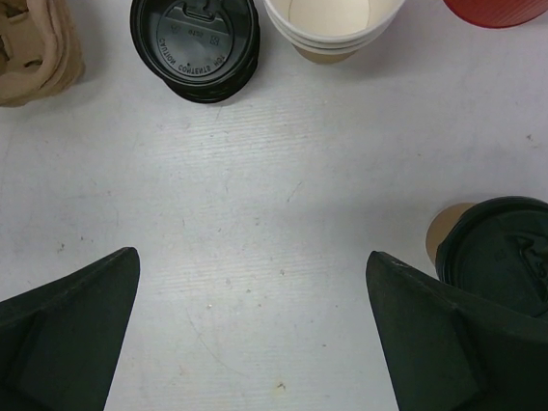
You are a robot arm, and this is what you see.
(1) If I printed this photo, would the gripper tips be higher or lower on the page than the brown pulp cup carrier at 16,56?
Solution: lower
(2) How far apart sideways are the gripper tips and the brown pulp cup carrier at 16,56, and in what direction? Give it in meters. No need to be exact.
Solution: 0.21 meters to the left
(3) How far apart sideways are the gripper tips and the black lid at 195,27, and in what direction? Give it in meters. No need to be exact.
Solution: 0.04 meters to the left
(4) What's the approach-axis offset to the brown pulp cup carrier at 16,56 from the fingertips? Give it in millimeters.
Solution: 235 millimeters
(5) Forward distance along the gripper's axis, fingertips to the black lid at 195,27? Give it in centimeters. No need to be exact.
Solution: 20 centimeters
